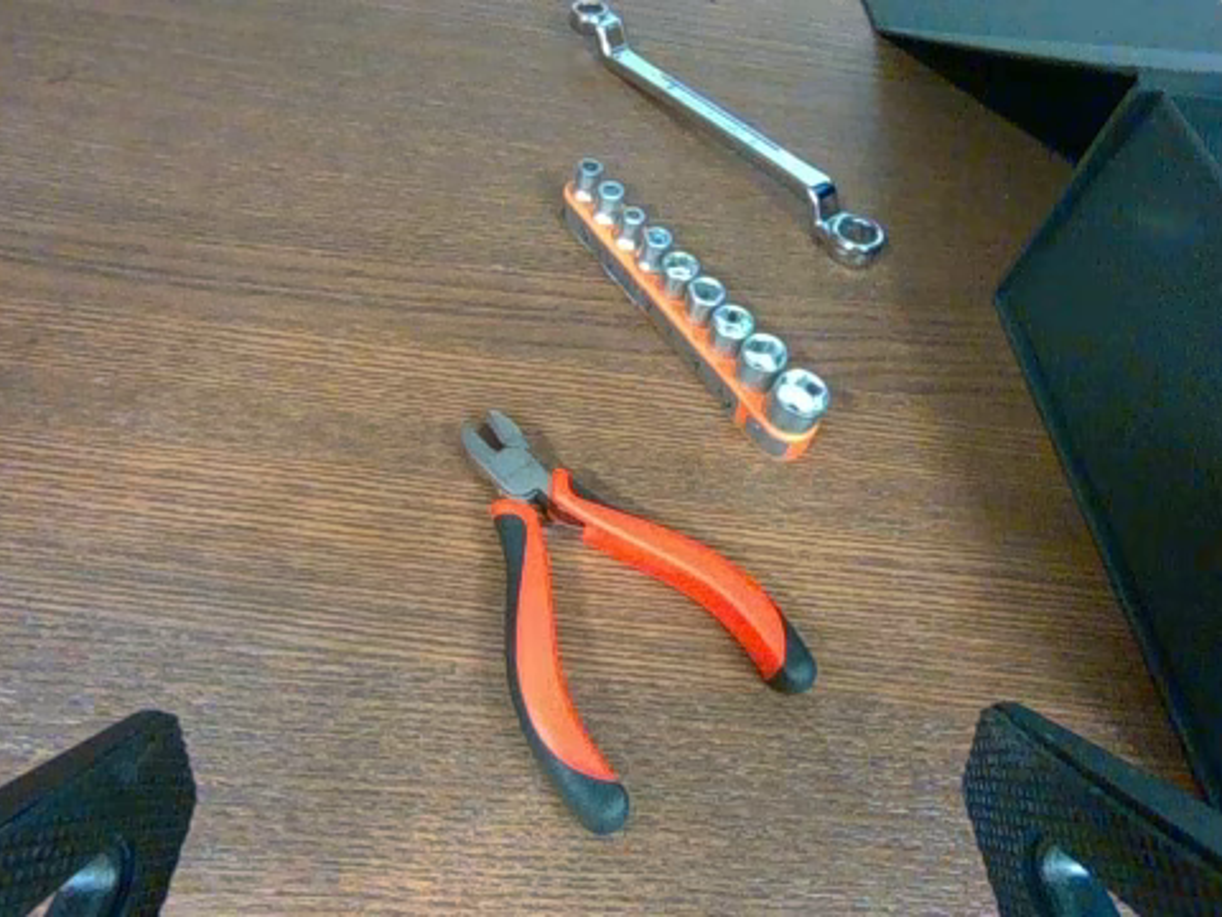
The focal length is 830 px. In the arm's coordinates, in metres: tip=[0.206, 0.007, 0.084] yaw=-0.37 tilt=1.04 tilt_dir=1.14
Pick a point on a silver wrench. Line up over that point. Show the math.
Silver wrench: at (851, 238)
Going straight down, the gripper lands at: (529, 867)
Gap right in the picture ≈ 0.103 m
Gap up in the picture ≈ 0.201 m
Picture right, in the arm's axes = (cos(yaw), sin(yaw)) = (cos(-0.37), sin(-0.37)) = (0.932, -0.362)
Picture up, in the arm's axes = (-sin(yaw), cos(yaw)) = (0.362, 0.932)
Move = gap right * picture right + gap up * picture up = 0.103 * (0.932, -0.362) + 0.201 * (0.362, 0.932) = (0.169, 0.150) m
New position = tip + move = (0.206, 0.007) + (0.169, 0.150) = (0.375, 0.157) m
Length of the move = sqrt(0.169^2 + 0.150^2) = 0.226 m
Lined up before moving (within 0.02 m)? 0.226 >= 0.02, so no
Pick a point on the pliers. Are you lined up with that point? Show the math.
Pliers: at (540, 500)
Going straight down, the gripper lands at: (529, 867)
Gap right in the picture ≈ -0.001 m
Gap up in the picture ≈ 0.086 m
Picture right, in the arm's axes = (cos(yaw), sin(yaw)) = (cos(-0.37), sin(-0.37)) = (0.932, -0.362)
Picture up, in the arm's axes = (-sin(yaw), cos(yaw)) = (0.362, 0.932)
Move = gap right * picture right + gap up * picture up = -0.001 * (0.932, -0.362) + 0.086 * (0.362, 0.932) = (0.030, 0.081) m
New position = tip + move = (0.206, 0.007) + (0.030, 0.081) = (0.236, 0.088) m
Length of the move = sqrt(0.030^2 + 0.081^2) = 0.086 m
Lined up (within 0.02 m)? 0.086 >= 0.02, so no
